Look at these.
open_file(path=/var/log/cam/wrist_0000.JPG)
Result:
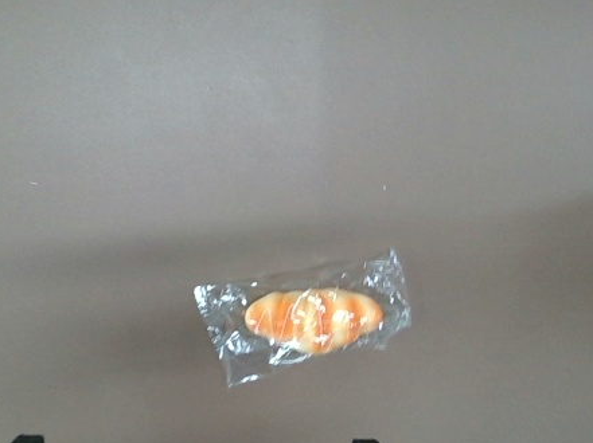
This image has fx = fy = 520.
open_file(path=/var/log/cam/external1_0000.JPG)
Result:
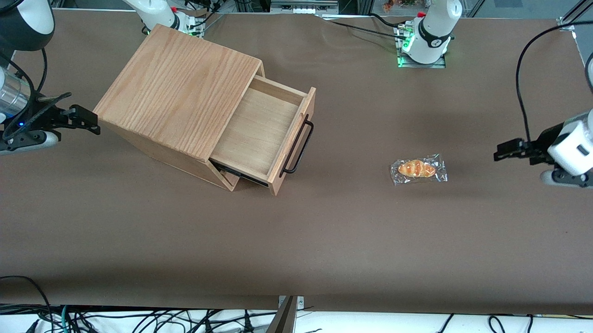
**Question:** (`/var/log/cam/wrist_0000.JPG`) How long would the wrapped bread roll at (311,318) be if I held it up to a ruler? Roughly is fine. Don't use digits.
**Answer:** Fourteen centimetres

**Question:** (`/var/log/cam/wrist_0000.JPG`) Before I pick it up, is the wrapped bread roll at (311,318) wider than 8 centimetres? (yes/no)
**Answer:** No

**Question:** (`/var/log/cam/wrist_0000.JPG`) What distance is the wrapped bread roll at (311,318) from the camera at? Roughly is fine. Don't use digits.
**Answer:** Fifty centimetres

